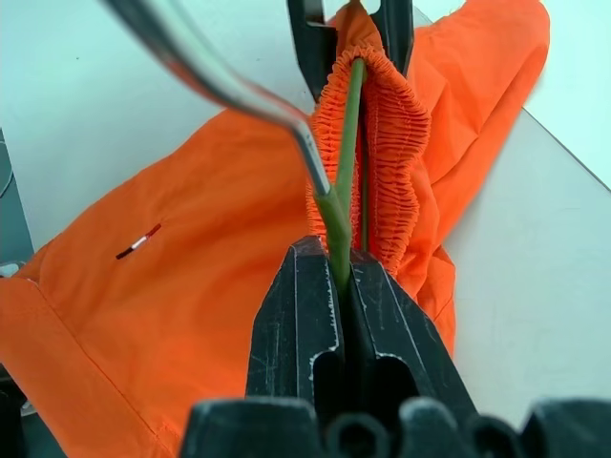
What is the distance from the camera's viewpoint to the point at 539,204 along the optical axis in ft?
0.884

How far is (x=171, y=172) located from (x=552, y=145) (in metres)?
0.281

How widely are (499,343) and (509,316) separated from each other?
0.066ft

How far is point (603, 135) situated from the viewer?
277 mm

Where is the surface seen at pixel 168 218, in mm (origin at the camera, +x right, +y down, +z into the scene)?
(-85, -6, 243)

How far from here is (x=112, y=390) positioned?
0.208 metres

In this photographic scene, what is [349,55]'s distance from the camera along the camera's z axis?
116mm

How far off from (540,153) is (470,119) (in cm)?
7.2

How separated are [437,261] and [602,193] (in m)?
0.147

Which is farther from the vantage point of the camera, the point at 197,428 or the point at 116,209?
the point at 116,209

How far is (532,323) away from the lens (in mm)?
247

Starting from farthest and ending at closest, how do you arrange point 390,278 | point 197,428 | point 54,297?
point 54,297
point 390,278
point 197,428

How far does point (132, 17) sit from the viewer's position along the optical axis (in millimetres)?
74

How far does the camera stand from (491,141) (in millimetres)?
268

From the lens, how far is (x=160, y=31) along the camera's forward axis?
77mm

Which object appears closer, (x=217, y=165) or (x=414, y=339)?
(x=414, y=339)

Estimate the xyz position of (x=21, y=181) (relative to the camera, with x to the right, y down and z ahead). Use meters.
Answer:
(-0.218, -0.036, 0.291)
